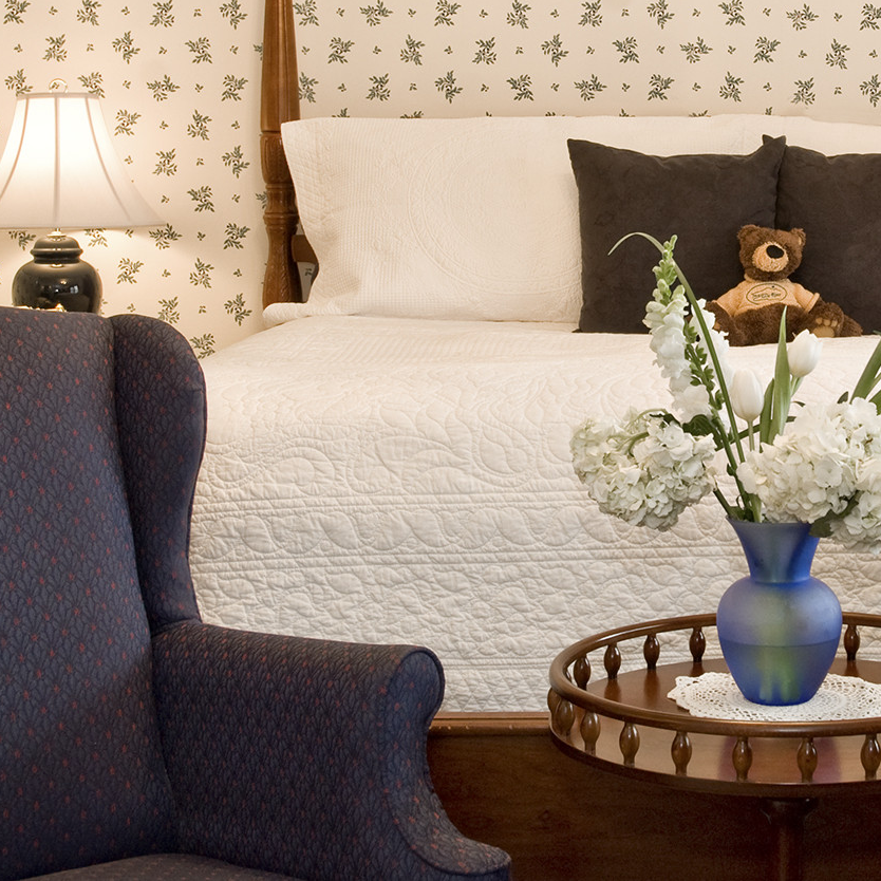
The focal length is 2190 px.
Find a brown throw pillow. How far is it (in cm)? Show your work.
Location: (659, 214)
Edge pixels: (583, 267), (784, 154)
Span in pixels = sqrt((784 - 583)^2 + (267 - 154)^2) = 231 px
True span ≈ 37.6 cm
Depth = focal length * true span / span in pixels = 2190 * 37.6 / 231 = 356.5 cm
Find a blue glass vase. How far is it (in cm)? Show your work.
Location: (778, 616)
Edge pixels: (775, 524), (782, 705)
Span in pixels = sqrt((782 - 775)^2 + (705 - 524)^2) = 181 px
True span ≈ 17.5 cm
Depth = focal length * true span / span in pixels = 2190 * 17.5 / 181 = 211.7 cm
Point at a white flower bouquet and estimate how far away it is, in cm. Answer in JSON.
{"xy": [787, 433], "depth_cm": 204.3}
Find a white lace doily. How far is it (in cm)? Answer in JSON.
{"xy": [811, 711], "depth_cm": 212.8}
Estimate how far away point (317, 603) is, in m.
2.44
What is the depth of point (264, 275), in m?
4.20
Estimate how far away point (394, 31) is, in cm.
416.6
